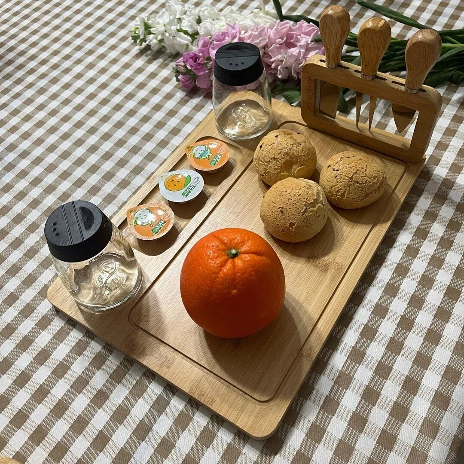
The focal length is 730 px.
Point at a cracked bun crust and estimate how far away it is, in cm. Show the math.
Pixel: (294, 209)
Opposite edges: (261, 218), (326, 201)
Span in pixels = √((326 - 261)² + (218 - 201)²) = 67 px
Actual span ≈ 6.2 cm
Depth = focal length × actual span / span in pixels = 730 × 6.2 / 67 = 67.6 cm
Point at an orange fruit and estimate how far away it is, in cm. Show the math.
Pixel: (232, 283)
Opposite edges: (225, 229), (239, 336)
Span in pixels = √((239 - 225)² + (336 - 229)²) = 108 px
Actual span ≈ 8.9 cm
Depth = focal length × actual span / span in pixels = 730 × 8.9 / 108 = 60.2 cm
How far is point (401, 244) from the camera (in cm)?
70.5
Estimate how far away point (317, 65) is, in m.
0.702
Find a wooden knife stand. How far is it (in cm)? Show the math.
Pixel: (376, 89)
Opposite edges: (301, 82), (432, 131)
Span in pixels = √((432 - 301)² + (131 - 82)²) = 140 px
Actual span ≈ 13.6 cm
Depth = focal length × actual span / span in pixels = 730 × 13.6 / 140 = 70.9 cm
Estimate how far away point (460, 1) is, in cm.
91.8
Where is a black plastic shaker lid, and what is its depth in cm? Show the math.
Pixel: (77, 231)
Opposite edges: (47, 241), (110, 221)
Span in pixels = √((110 - 47)² + (241 - 221)²) = 66 px
Actual span ≈ 5.6 cm
Depth = focal length × actual span / span in pixels = 730 × 5.6 / 66 = 61.9 cm
